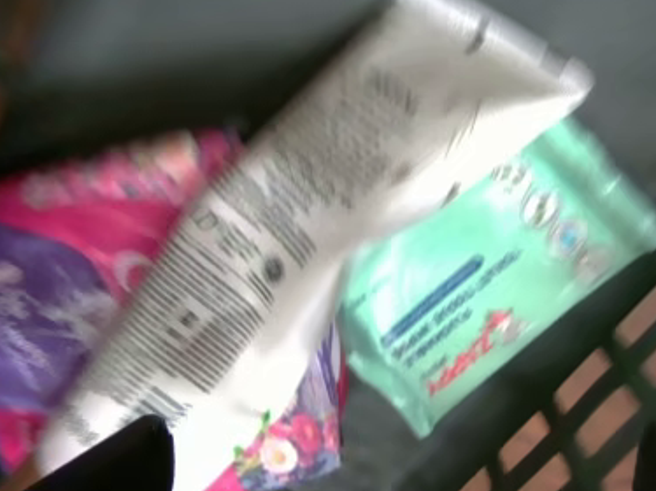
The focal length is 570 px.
Where would the tube land, bottom or top, once the image is given a quarter-turn counterclockwise? top
After applying np.flipud to the image, which would appear lower, the teal packet near [458, 288] or the tube? the tube
When the tube is dragged toward the photo's centre, which side of it trails, left or right? right
